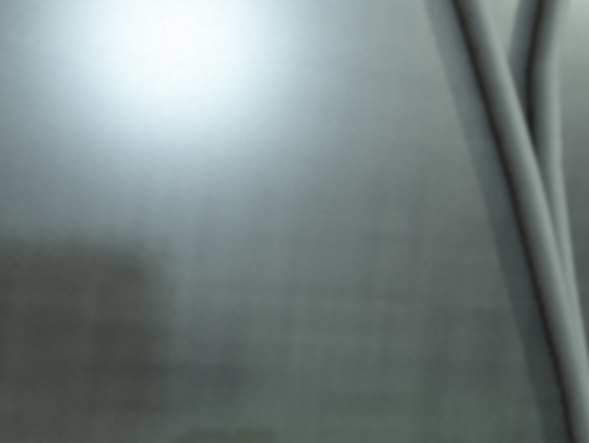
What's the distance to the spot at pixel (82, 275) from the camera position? The depth is 10.7 cm.
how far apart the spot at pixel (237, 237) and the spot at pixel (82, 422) I get 3.6 cm.
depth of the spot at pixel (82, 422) That's 10.9 cm.
